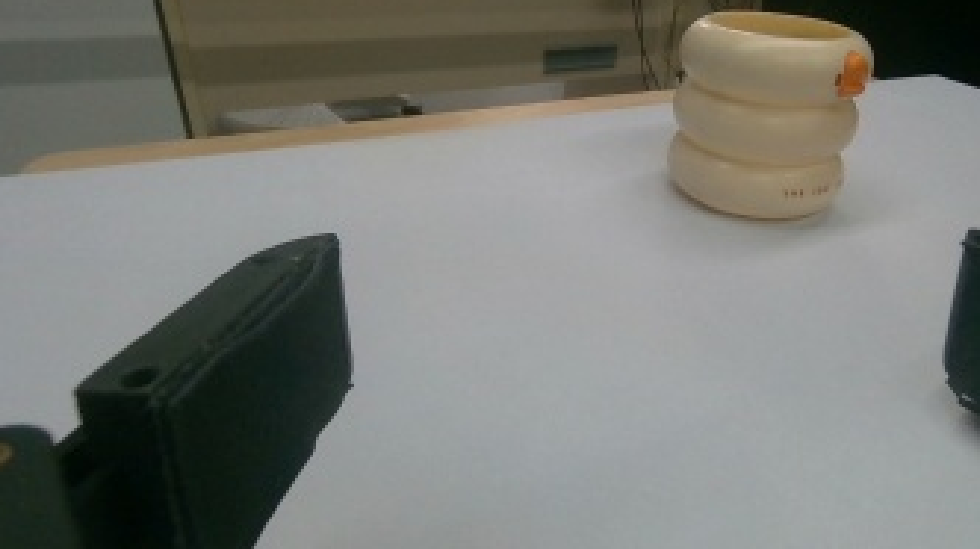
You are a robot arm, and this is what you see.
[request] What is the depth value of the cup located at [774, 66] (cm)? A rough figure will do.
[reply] 31
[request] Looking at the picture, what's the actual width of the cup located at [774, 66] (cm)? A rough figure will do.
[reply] 10
